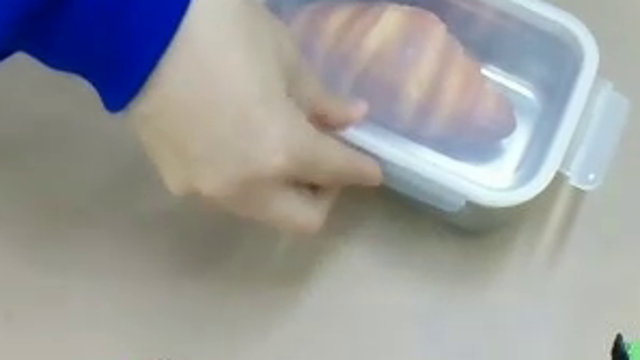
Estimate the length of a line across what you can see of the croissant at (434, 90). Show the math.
True size ~ 13.3 cm
Edges: (317, 2), (500, 140)
Size in the image = sqrt((500 - 317)**2 + (140 - 2)**2) = 229 px
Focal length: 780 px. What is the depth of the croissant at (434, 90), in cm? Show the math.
Depth = focal length * true size / size in the image = 780 * 13.3 / 229 = 45.3 cm
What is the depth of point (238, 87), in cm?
31.7
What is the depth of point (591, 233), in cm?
43.3
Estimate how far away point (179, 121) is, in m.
0.318
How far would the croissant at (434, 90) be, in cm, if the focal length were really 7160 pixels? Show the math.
Depth = focal length * true size / size in the image = 7160 * 13.3 / 229 = 415.8 cm
